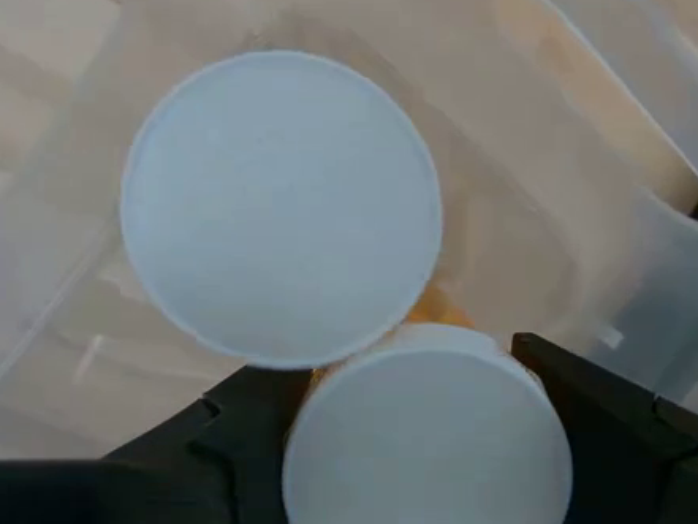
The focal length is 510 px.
If I'm looking through this camera, how far away is the white cap at <431, 442>?
73 mm.
What is the depth separation between the spot at <402, 122> and the spot at <637, 239>, the farther of the two?
89 mm.
Checking: how far is the white cap at <431, 442> from the spot at <660, 312>?
124 mm.
